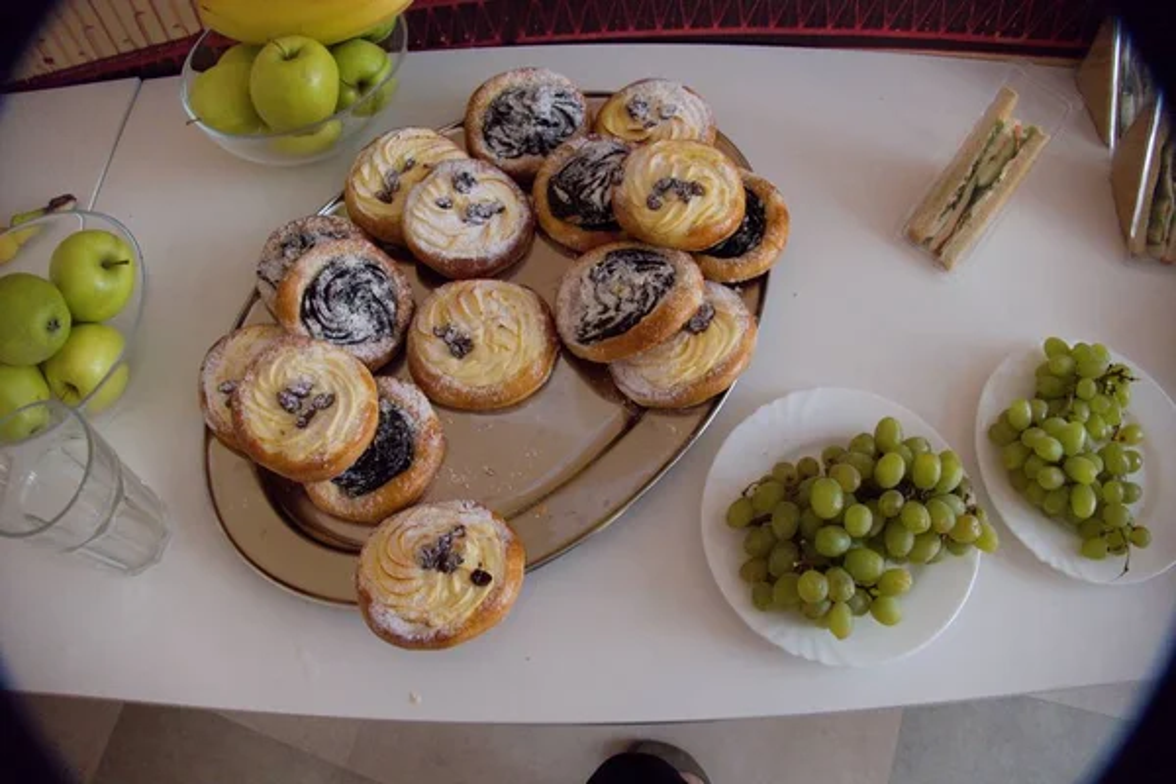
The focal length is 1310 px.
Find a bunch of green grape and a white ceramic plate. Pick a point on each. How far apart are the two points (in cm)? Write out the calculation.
Bunch of green grape: at (855, 528), depth ≈ 89.1 cm
White ceramic plate: at (792, 443), depth ≈ 97.4 cm
Offset across the image ≈ 6.2 cm
Depth offset = 97.4 − 89.1 = 8.3 cm
Distance = √(offset across the image² + depth offset²) = √(6.2² + 8.3²) = 10.4 cm
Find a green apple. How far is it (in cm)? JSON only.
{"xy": [294, 83], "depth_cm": 102.4}
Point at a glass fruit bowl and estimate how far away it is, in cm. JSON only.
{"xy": [302, 136], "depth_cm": 106.7}
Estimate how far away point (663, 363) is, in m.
0.961
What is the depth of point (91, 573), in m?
0.990
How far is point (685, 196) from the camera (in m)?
0.957
